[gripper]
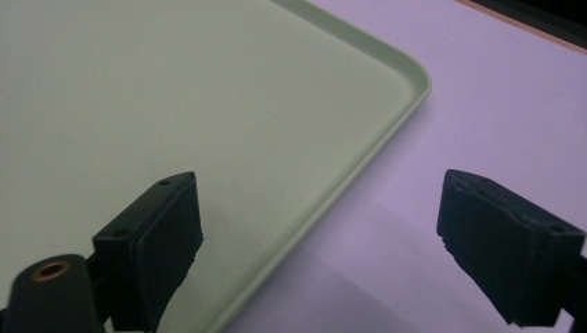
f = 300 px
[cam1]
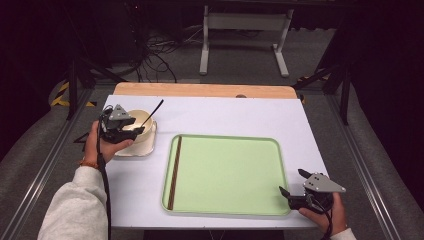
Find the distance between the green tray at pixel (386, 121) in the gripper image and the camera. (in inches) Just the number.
7.3

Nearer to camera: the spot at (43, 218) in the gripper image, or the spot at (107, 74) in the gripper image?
spot at (43, 218) in the gripper image

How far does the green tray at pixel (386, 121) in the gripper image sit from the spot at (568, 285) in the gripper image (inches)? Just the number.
5.3

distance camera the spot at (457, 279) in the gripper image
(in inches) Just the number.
5.2

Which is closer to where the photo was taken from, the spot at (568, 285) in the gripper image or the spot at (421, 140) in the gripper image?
spot at (568, 285) in the gripper image

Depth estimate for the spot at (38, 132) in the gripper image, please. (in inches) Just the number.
5.4

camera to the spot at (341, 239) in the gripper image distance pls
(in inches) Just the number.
5.3

